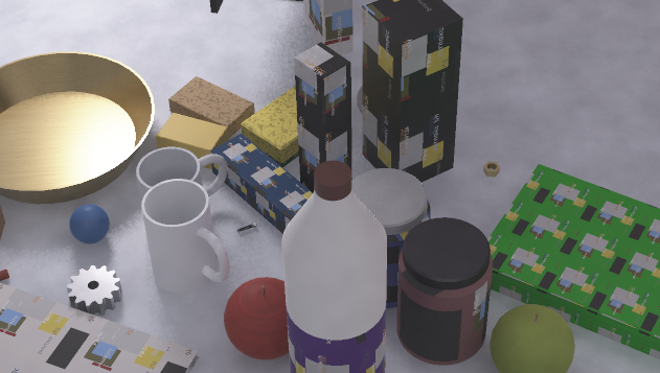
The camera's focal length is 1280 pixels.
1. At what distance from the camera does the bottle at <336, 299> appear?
~1.06 m
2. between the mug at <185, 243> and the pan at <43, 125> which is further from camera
the pan
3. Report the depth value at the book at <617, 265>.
~1.31 m
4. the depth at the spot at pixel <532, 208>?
~1.37 m
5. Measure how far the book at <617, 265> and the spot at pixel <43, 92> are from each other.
~0.72 m
